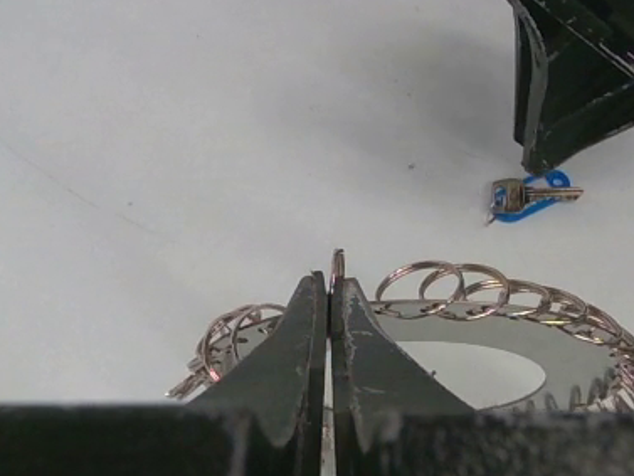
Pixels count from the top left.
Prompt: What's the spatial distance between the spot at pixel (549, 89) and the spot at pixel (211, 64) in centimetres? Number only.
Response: 28.8

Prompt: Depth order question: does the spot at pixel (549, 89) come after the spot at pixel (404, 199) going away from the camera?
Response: no

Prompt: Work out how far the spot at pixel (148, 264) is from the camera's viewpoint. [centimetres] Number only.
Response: 44.4

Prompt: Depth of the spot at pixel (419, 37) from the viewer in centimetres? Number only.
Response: 46.9

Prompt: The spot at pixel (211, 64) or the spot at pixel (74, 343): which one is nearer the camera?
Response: spot at pixel (74, 343)

